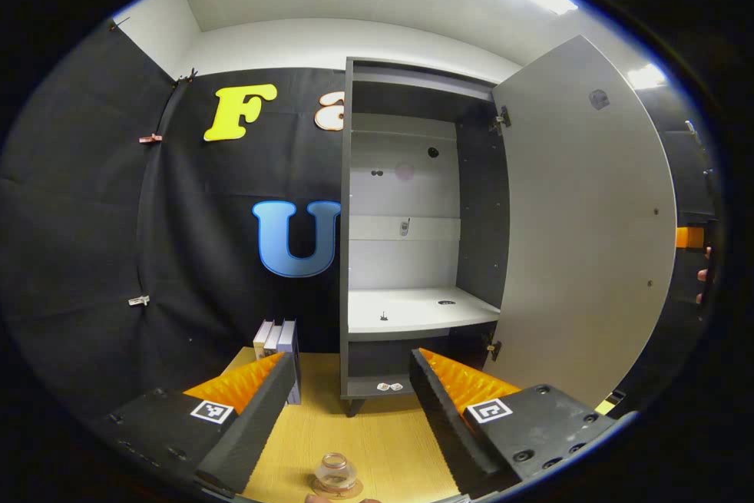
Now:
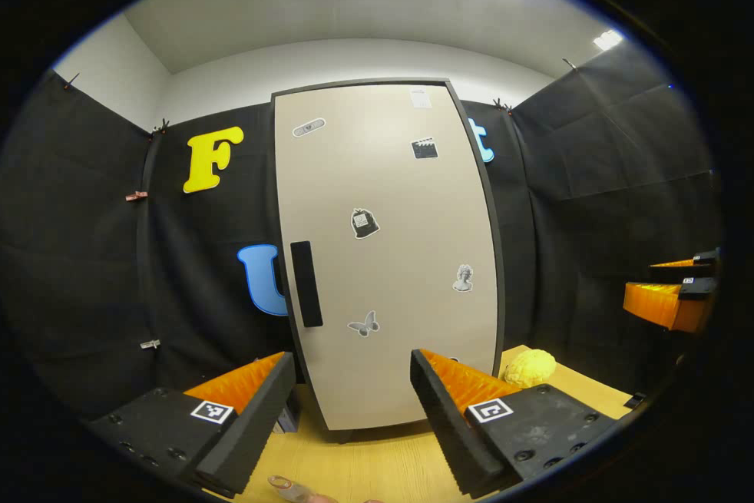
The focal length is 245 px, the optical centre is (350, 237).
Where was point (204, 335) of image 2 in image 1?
[200, 293]
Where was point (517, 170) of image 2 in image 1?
hidden
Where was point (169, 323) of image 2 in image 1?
[163, 278]
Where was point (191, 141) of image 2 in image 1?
[220, 92]
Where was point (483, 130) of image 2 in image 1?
hidden
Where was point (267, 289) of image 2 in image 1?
[279, 247]
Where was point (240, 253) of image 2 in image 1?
[256, 208]
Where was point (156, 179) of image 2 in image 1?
[174, 124]
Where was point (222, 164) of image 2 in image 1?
[250, 117]
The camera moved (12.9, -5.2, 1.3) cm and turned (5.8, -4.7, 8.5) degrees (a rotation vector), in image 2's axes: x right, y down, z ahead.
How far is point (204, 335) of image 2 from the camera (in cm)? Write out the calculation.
Same point in image 1: (200, 293)
Lens distortion: too large to triangulate
Depth ≈ 79.0 cm
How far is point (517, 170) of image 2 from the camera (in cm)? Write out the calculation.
Same point in image 1: hidden, so can't triangulate
Depth ≈ 78.0 cm
